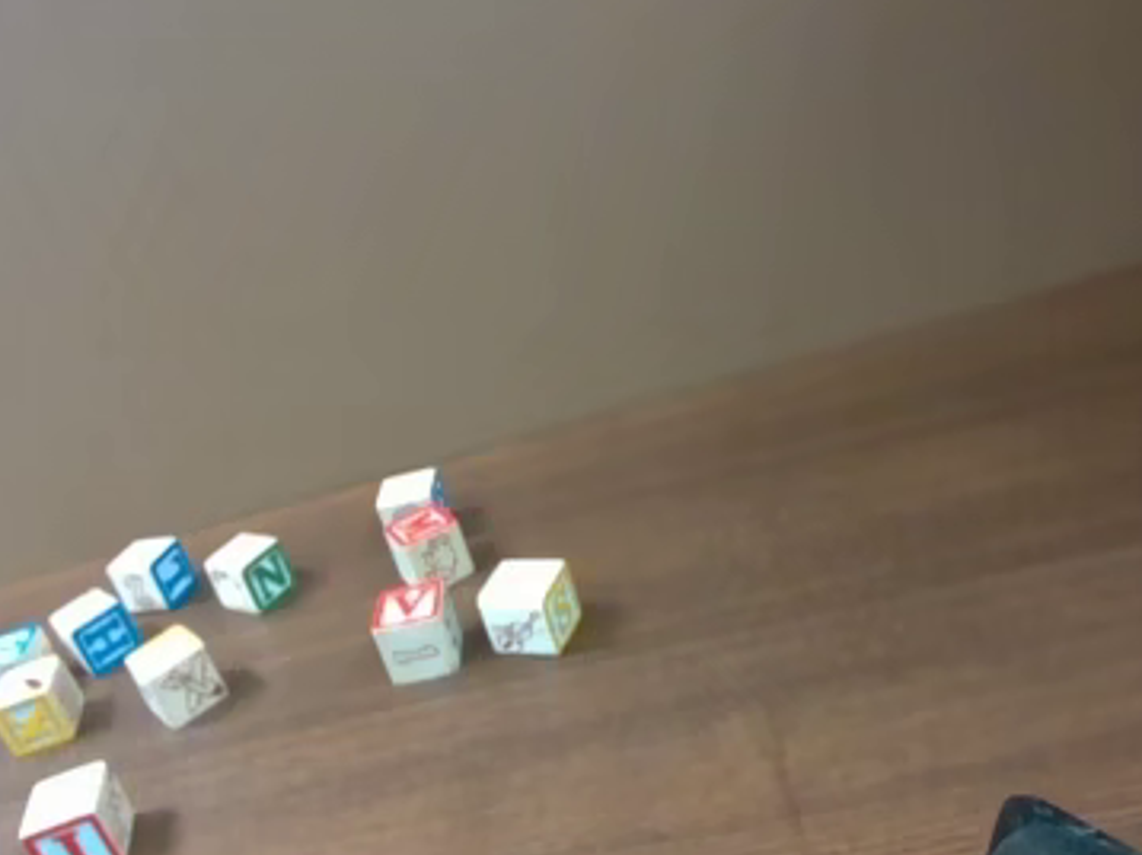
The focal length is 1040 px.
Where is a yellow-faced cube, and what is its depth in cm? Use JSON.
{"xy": [36, 697], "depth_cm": 47.6}
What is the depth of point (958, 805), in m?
0.309
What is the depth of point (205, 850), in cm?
39.0
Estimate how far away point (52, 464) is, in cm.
64.3
